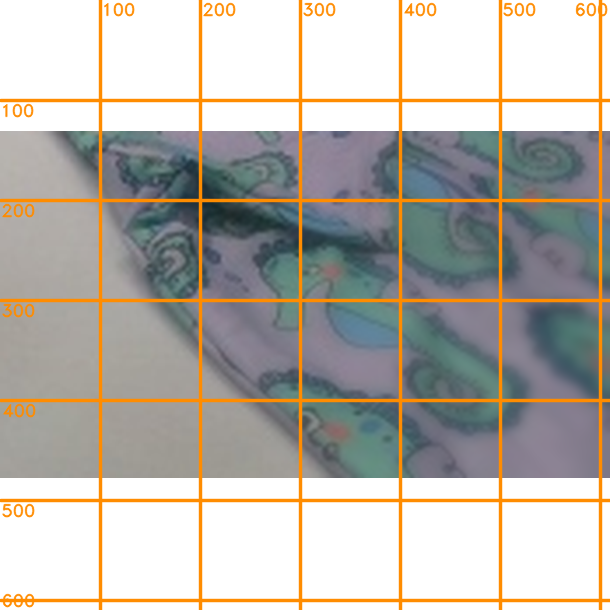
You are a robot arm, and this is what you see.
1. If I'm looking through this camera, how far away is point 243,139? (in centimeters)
38.4
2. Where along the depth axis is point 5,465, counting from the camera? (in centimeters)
20.8
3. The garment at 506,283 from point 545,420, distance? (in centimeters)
6.6
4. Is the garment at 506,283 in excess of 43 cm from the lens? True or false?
False
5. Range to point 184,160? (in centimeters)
30.2
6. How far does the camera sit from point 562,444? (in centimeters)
23.6
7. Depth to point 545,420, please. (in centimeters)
24.4
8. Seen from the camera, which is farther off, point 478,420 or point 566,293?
point 566,293
